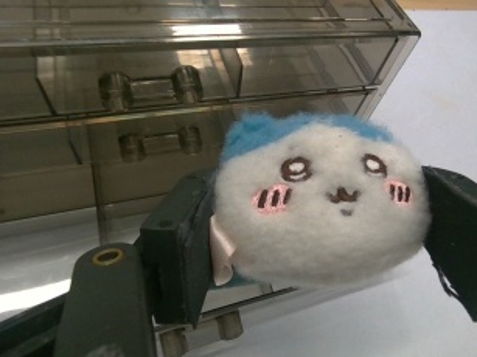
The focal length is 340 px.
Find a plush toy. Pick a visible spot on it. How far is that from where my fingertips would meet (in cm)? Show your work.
Where the fingertips would meet: pixel (316, 192), depth ≈ 11.2 cm
Plush toy: pixel (320, 219), depth ≈ 7.1 cm
Ahead = object depth - fingertip depth = 7.1 - 11.2 = -4.1 cm
Right of the fingertips ≈ -0.3 cm
Down from the fingertips ≈ 0.5 cm
Straight-line distance = √(ahead² + right² + down²) = √((-4.1)² + (-0.3)² + 0.5²) = 4.1 cm
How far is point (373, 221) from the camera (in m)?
0.074
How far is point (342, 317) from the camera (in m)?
0.184
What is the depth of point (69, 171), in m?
0.181
